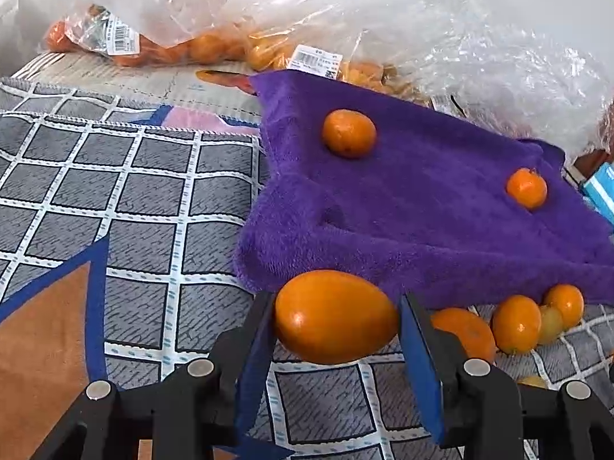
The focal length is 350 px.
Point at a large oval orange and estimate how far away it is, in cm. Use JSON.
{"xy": [329, 316], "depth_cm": 10.1}
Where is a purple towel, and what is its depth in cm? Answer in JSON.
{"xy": [424, 218], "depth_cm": 25.2}
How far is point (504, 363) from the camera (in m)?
0.18
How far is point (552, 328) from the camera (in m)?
0.19
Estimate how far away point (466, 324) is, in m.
0.15
